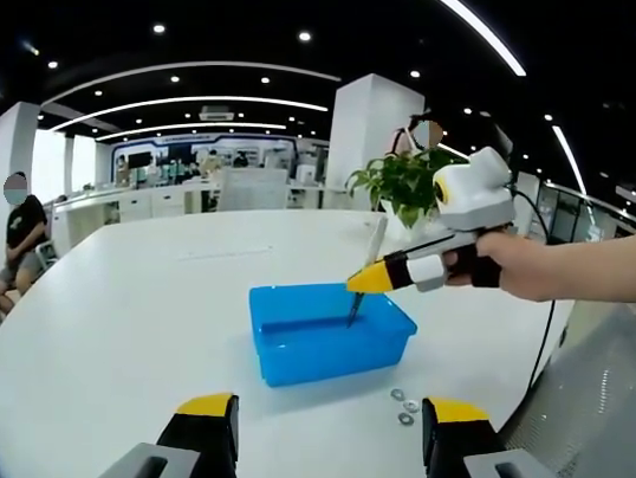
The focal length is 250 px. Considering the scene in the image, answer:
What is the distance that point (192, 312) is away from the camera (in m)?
0.321

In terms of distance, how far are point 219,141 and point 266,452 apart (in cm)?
553.4

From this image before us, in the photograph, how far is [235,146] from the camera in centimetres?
482.6

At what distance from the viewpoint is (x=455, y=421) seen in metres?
0.064

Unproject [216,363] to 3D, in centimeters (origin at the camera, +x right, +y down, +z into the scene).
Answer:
(-11.4, 13.3, 23.4)

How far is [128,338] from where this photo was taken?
23.9 cm

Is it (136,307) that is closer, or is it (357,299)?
(357,299)

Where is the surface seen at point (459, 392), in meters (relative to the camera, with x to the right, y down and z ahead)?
(0.158, 0.166, 0.206)

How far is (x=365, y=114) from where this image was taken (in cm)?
293.0

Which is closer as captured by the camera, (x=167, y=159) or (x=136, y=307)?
(x=136, y=307)

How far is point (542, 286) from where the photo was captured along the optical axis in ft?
0.513

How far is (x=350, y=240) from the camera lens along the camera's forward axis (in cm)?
75.3

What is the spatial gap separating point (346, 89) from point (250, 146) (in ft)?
7.942

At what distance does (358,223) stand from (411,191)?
381 mm

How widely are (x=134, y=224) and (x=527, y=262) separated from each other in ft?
3.814

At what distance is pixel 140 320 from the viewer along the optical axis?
28.2 centimetres

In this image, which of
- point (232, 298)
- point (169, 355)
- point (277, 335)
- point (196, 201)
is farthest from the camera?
point (196, 201)

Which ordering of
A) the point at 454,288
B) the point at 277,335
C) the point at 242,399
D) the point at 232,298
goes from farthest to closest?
the point at 454,288 → the point at 232,298 → the point at 277,335 → the point at 242,399

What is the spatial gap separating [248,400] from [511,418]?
0.285 meters

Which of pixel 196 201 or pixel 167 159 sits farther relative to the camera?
pixel 167 159

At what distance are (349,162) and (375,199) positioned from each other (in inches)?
102.49

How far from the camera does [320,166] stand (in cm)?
465.8

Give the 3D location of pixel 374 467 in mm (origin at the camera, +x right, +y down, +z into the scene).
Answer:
(42, 176, 129)
